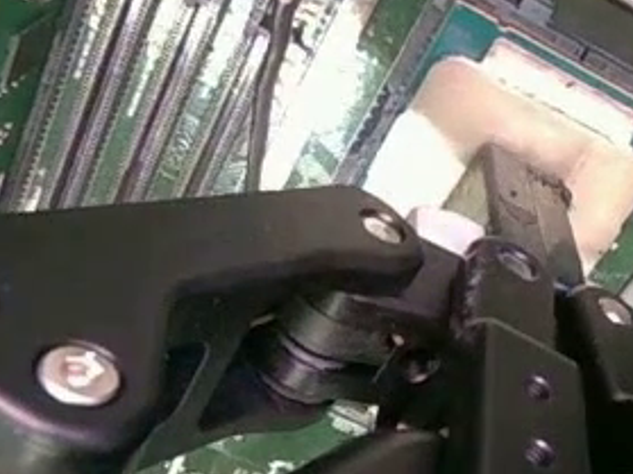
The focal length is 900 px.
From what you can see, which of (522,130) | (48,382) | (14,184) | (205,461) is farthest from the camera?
(205,461)

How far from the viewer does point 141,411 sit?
0.243 ft

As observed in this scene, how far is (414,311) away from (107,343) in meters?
0.045

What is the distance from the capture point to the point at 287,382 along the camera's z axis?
113mm

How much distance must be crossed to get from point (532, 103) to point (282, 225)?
0.057 metres

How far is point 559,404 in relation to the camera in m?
0.091

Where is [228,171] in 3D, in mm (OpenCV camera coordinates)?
(-15, -12, 166)

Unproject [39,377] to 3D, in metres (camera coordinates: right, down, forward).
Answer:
(-0.021, 0.011, 0.072)

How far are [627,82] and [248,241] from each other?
7.5 cm

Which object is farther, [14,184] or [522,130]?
[14,184]

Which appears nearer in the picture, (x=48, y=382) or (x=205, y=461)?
(x=48, y=382)

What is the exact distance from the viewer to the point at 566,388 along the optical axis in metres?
0.094

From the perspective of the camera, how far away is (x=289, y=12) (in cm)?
14.9

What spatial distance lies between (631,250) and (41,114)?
0.107 metres

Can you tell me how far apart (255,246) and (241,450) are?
4.42 inches

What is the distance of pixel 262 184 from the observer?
0.545ft

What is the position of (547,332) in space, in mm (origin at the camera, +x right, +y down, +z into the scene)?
(29, 12, 112)

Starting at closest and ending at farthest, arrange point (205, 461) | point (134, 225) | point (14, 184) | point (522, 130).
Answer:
point (134, 225)
point (522, 130)
point (14, 184)
point (205, 461)

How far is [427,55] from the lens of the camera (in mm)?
144

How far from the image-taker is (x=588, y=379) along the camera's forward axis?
11.3 cm

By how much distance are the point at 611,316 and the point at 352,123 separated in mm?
57

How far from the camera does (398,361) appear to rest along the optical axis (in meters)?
0.116

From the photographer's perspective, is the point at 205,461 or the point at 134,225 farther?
the point at 205,461
